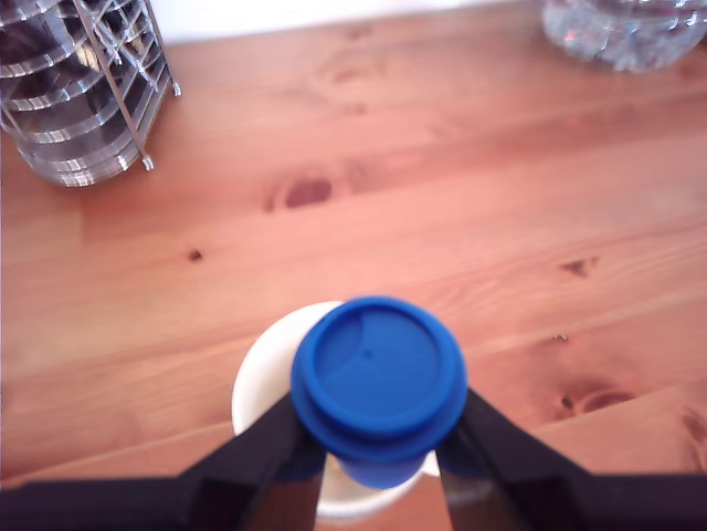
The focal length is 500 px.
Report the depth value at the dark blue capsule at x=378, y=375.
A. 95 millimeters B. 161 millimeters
A. 95 millimeters

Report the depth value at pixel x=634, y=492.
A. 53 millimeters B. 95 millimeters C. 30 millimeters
A. 53 millimeters

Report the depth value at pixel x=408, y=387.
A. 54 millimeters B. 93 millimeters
B. 93 millimeters

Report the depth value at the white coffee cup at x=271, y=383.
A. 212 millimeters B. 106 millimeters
A. 212 millimeters

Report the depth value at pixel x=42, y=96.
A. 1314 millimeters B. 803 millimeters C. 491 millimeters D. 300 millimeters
D. 300 millimeters

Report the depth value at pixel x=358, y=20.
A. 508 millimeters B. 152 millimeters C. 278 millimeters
A. 508 millimeters

